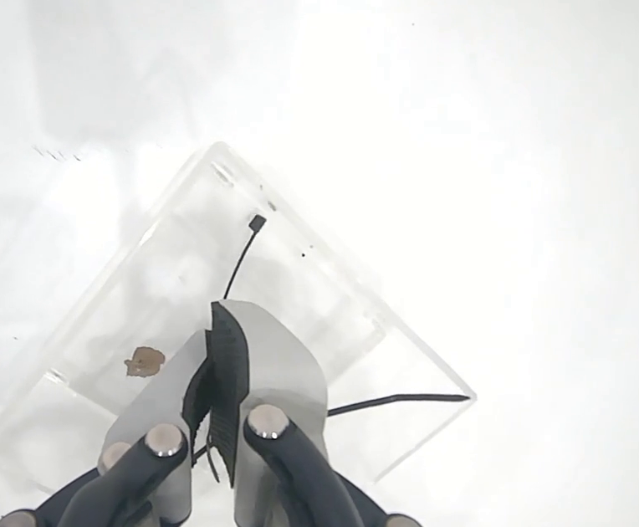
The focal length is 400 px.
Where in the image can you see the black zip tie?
[237, 268]

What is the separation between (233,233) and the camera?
0.427 feet

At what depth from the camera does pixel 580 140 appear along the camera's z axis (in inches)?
6.28

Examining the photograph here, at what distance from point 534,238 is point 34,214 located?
0.170 m

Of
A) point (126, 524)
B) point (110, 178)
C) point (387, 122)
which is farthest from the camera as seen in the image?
point (387, 122)

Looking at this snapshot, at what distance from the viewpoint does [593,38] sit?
14.9 centimetres

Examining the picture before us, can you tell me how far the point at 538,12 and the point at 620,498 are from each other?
24.6cm

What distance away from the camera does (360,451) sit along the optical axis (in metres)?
0.175

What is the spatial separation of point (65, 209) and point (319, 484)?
0.101m

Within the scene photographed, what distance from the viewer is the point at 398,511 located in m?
0.193

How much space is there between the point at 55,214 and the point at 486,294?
6.02 inches

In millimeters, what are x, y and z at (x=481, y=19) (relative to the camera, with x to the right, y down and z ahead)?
(47, -71, 135)

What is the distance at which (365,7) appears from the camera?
0.404ft

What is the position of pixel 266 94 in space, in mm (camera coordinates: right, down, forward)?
(-16, -48, 121)

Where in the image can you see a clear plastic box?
[120, 285]

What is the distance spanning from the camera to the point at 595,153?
0.536 ft

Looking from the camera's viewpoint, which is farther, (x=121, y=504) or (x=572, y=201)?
(x=572, y=201)

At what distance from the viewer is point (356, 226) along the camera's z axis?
0.143 meters

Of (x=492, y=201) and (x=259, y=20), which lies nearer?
(x=259, y=20)
